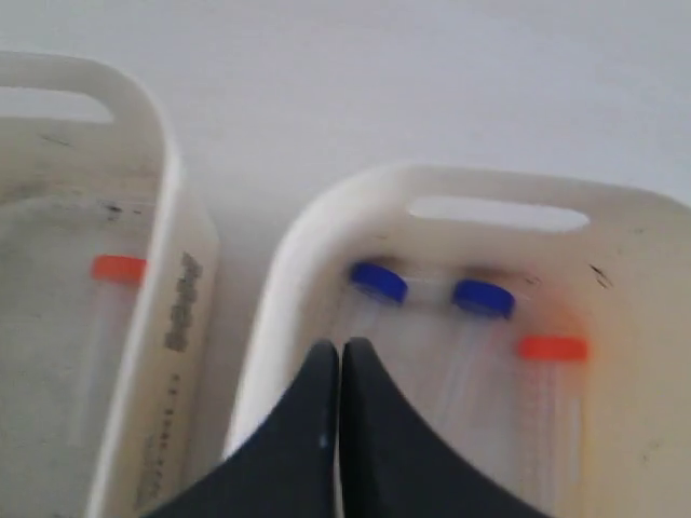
1. Tell me which of the blue caps at (377, 282) and pixel (563, 100) sits nearer to the lens.
The blue caps at (377, 282).
2. How far is pixel (191, 371) from where the picture was taken? (Unit: centimeters)
27.6 cm.
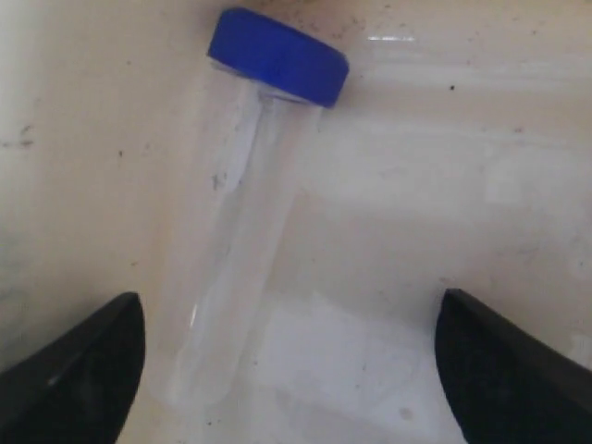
3. Tell me which of pixel (217, 57) and the blue-capped tube at (242, 250) sits nearer to the lens.
Pixel (217, 57).
4. How far is pixel (298, 147) from where the picture was taken? (Unit: centimeters)
13.1 cm.
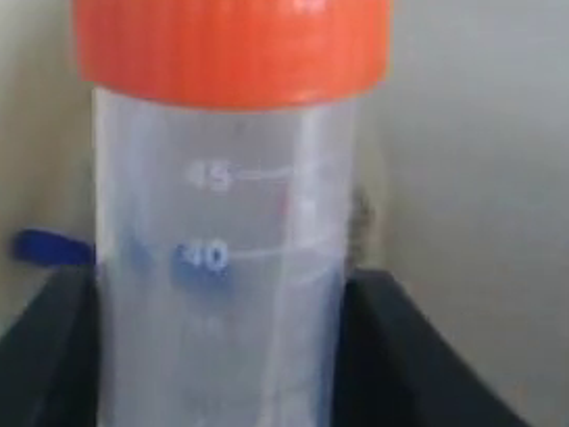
5. Tell me which of the orange-capped tube at (224, 188) and the blue cap at (51, 244) sits nearer to the lens.
The orange-capped tube.
6. How far is pixel (115, 109) from where the picture was taken? (Unit: centimeters)
10.1 cm.
